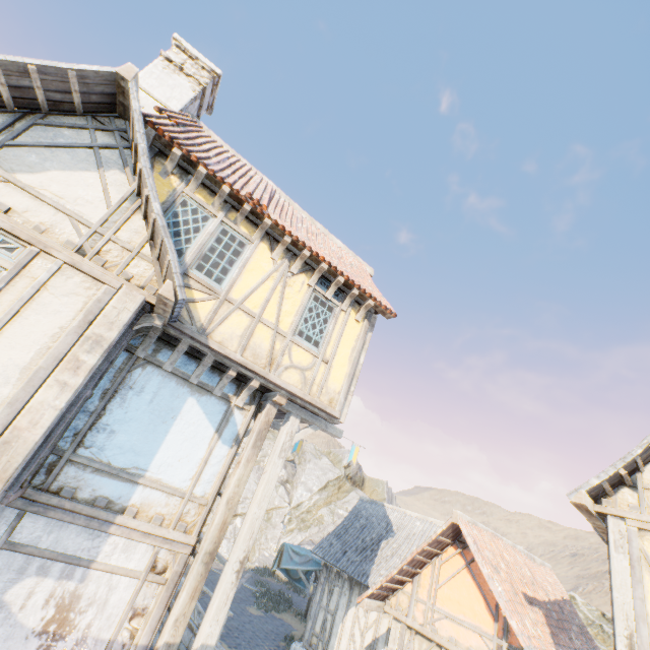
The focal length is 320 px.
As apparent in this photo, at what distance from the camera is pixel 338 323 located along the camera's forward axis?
7820mm

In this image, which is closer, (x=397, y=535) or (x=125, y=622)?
(x=125, y=622)

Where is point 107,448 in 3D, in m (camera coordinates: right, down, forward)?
(-3.52, 1.99, 5.25)

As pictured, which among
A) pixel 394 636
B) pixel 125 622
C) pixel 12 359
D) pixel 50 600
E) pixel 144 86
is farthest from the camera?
pixel 394 636

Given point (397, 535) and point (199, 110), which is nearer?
point (199, 110)

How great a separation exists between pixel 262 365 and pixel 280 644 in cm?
1436

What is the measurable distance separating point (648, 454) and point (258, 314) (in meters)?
8.16

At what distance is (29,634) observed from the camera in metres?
4.35

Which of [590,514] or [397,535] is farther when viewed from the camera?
[397,535]

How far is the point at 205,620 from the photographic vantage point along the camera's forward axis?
5.45 metres

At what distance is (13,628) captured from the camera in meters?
4.28

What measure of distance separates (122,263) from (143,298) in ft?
2.33

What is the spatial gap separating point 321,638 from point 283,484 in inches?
995

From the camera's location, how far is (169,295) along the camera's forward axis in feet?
15.1

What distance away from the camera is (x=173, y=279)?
4.80 metres

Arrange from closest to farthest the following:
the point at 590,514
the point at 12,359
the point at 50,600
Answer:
1. the point at 12,359
2. the point at 50,600
3. the point at 590,514

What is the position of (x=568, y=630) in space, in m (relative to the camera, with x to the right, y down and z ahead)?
(7.58, 9.52, 10.13)

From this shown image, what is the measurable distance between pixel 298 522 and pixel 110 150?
1442 inches

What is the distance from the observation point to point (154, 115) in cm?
622

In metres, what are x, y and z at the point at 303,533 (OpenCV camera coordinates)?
(-2.18, 20.87, 32.50)

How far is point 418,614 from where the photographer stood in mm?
9094

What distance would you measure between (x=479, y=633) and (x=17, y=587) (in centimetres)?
968

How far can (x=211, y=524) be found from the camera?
5.80 meters
